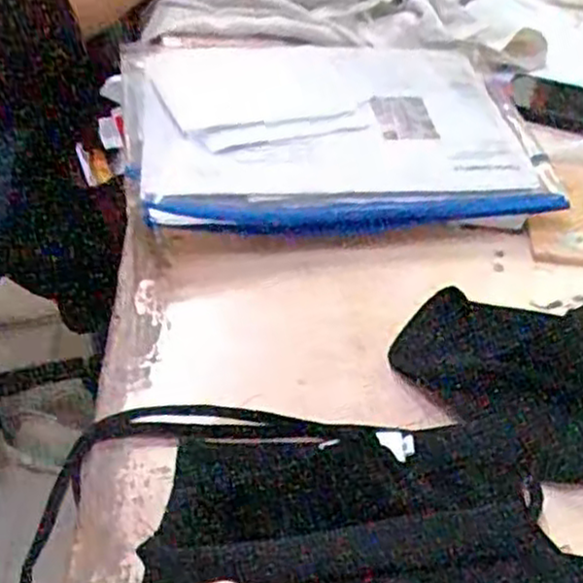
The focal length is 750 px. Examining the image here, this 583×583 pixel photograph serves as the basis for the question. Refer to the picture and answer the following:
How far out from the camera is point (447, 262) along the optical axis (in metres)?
0.54

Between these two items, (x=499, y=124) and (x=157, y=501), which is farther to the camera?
(x=499, y=124)

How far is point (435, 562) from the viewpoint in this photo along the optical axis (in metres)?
0.34

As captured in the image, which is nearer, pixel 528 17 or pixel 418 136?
pixel 418 136

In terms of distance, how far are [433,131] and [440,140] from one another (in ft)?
0.03

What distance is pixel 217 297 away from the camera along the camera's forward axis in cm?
52.2

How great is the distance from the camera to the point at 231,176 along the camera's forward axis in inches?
22.52

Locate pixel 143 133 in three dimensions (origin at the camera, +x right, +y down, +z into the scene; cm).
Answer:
(-11.3, -12.0, 60.6)

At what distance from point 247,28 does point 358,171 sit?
0.982 feet

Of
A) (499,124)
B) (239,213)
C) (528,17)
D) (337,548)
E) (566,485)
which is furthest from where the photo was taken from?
(528,17)

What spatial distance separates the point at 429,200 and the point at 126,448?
0.28 m

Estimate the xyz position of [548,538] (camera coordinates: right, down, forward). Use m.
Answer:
(0.133, 0.128, 0.368)

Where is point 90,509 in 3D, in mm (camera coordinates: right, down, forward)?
(-105, 115, 394)

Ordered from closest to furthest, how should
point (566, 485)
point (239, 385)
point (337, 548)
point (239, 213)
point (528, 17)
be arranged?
point (337, 548), point (566, 485), point (239, 385), point (239, 213), point (528, 17)

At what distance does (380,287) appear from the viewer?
51.9 centimetres

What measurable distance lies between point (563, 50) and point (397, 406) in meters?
0.49

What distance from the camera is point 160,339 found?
18.96 inches

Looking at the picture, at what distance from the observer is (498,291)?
0.53 m

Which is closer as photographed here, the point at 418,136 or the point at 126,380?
the point at 126,380

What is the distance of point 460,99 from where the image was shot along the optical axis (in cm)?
63.9

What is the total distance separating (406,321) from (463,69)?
283 millimetres

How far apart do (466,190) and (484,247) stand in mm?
45

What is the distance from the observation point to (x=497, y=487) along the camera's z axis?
381mm
